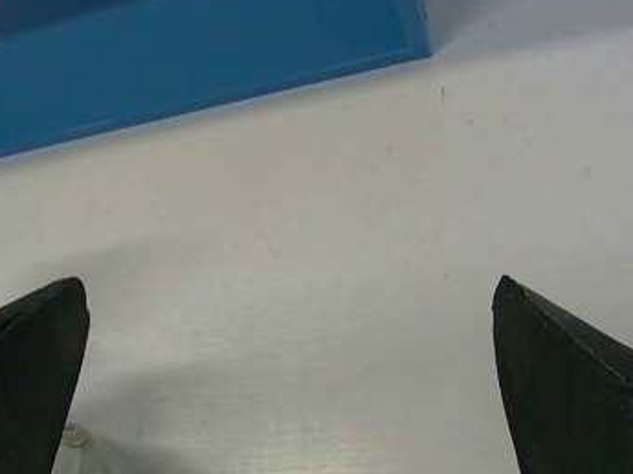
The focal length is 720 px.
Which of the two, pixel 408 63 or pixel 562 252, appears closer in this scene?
pixel 562 252

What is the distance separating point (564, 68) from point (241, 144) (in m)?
0.209

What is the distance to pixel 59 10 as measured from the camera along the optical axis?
58.8cm

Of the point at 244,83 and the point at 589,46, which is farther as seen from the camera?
the point at 244,83

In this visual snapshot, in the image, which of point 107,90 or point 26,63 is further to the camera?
point 26,63

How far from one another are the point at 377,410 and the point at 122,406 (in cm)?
15.0

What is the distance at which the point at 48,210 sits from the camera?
50.4 cm

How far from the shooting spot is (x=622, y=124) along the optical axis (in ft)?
1.329

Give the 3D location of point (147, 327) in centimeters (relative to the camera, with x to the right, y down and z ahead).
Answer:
(-10.2, 5.5, 43.8)

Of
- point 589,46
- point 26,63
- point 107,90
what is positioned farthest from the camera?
point 26,63

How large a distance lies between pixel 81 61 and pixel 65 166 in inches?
3.60

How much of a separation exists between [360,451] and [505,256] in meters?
0.128

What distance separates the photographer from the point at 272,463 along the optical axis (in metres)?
0.379

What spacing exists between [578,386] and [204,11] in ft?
1.604

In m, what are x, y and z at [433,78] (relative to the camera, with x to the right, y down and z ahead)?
(0.075, -0.101, 0.457)

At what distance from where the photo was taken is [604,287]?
368mm

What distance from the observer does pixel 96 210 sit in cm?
49.1

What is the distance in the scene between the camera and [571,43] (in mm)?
439

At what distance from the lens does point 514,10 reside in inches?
18.18

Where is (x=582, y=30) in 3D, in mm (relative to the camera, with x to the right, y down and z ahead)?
(164, -128, 440)

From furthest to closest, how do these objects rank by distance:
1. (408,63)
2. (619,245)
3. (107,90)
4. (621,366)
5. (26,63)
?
1. (26,63)
2. (107,90)
3. (408,63)
4. (619,245)
5. (621,366)

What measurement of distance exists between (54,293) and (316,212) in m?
0.309

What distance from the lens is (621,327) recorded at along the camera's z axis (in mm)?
358
